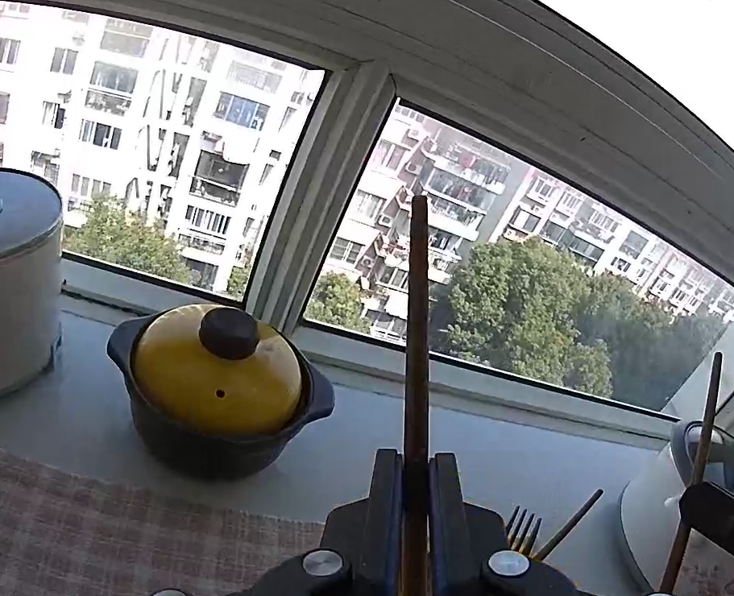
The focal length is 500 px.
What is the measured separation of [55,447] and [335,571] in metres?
0.39

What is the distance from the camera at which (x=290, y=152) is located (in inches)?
19.27

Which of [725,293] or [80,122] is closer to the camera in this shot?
[80,122]

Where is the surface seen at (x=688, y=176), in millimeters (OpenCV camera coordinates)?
(353, -144, 459)

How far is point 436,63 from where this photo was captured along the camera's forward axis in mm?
394

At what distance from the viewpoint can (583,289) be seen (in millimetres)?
621

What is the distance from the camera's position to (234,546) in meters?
0.35

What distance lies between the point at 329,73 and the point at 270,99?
6.3 cm

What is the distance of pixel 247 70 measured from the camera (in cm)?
43.9

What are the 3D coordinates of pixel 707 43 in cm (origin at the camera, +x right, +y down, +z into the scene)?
(40.1, -32.4, 44.1)

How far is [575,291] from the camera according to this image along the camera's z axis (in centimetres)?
61.9

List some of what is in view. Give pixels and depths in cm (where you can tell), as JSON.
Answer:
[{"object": "yellow-lidded clay pot", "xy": [219, 386], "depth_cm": 36.2}, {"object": "dark wooden chopstick", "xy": [420, 314]}]

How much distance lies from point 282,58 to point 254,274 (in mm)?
240

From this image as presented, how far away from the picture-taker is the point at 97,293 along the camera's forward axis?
505 millimetres

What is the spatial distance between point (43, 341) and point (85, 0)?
1.041 feet

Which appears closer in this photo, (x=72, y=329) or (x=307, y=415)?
(x=307, y=415)

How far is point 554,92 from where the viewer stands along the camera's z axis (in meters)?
0.41
